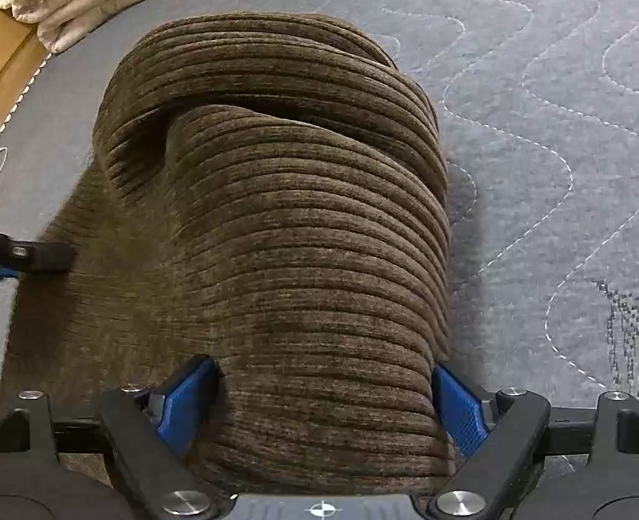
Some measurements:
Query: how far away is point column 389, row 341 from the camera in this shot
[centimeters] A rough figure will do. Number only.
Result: 13
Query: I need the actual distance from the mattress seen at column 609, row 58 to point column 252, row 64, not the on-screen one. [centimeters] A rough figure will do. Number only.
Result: 25
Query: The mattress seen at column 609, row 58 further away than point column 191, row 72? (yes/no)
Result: yes
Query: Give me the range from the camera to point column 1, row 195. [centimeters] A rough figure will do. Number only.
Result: 80
